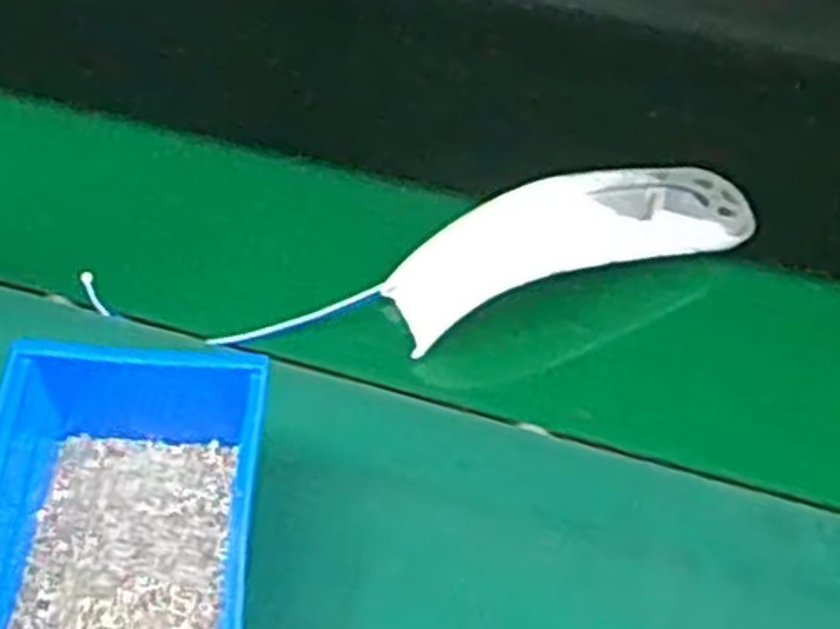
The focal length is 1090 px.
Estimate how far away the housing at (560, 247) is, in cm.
55.6
